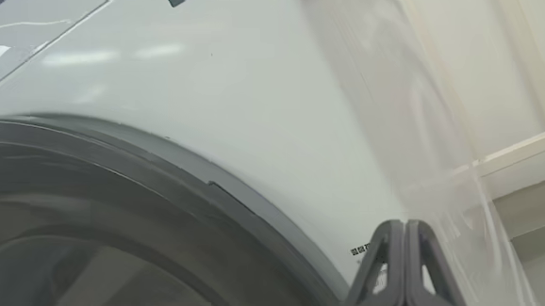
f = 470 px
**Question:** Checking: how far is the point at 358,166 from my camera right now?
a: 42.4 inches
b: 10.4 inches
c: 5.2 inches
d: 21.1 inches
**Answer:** b

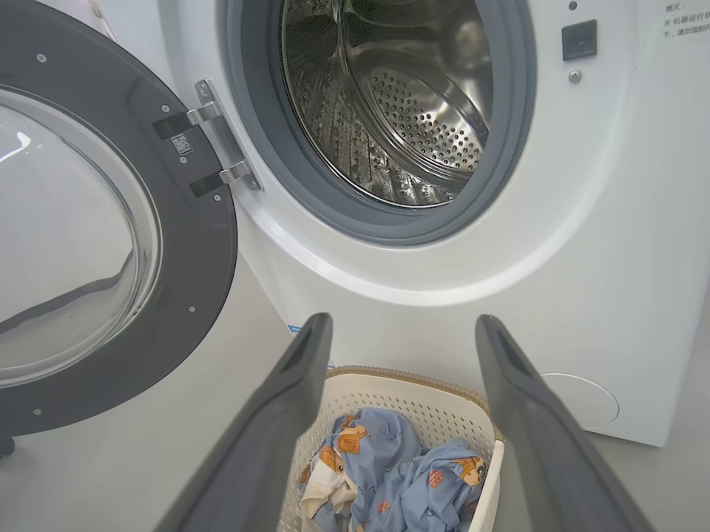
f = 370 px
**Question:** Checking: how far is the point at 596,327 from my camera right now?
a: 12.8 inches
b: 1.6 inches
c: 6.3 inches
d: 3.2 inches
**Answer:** a

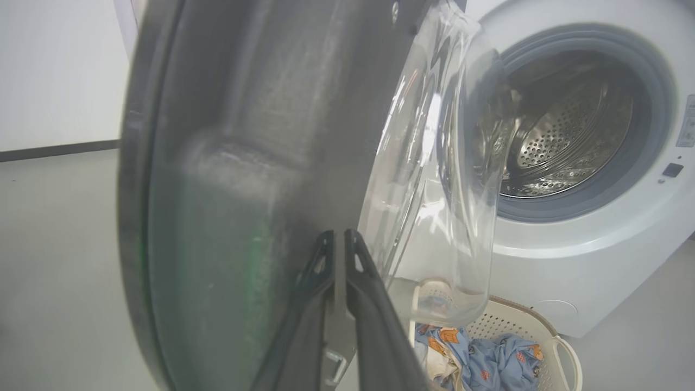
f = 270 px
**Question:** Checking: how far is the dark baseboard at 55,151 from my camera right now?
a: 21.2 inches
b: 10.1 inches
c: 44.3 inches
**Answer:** c

